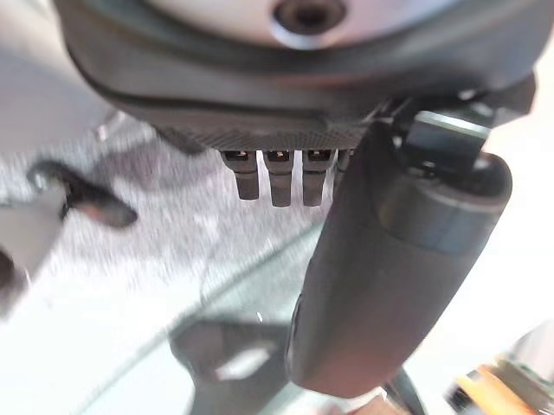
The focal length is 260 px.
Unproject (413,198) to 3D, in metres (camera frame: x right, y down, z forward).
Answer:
(0.029, -0.005, 0.061)

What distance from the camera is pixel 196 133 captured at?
0.256 ft

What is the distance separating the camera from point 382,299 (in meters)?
0.079

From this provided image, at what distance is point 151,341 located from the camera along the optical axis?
0.714 meters

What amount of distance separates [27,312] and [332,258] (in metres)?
0.833

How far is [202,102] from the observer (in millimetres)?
61

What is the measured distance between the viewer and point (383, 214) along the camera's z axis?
0.220 feet

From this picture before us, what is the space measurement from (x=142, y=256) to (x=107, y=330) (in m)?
0.233

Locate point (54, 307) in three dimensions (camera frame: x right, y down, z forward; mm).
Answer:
(-555, 211, 612)

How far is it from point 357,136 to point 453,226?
0.035m

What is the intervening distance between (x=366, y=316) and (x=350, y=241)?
0.027m

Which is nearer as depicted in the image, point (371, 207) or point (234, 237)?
point (371, 207)

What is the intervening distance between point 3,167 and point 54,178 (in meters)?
0.098

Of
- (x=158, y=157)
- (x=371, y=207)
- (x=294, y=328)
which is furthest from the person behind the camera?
(x=158, y=157)

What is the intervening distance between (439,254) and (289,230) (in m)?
0.654

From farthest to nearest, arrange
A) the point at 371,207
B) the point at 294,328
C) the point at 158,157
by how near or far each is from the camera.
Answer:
the point at 158,157 > the point at 294,328 > the point at 371,207

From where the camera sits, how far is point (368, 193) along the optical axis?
0.069m

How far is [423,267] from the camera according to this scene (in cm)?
6.9

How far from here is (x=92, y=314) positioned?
643 mm

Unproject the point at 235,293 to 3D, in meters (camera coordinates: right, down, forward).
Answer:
(-0.144, 0.199, 0.687)

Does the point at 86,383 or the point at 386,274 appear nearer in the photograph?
the point at 386,274

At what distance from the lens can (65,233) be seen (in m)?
0.561
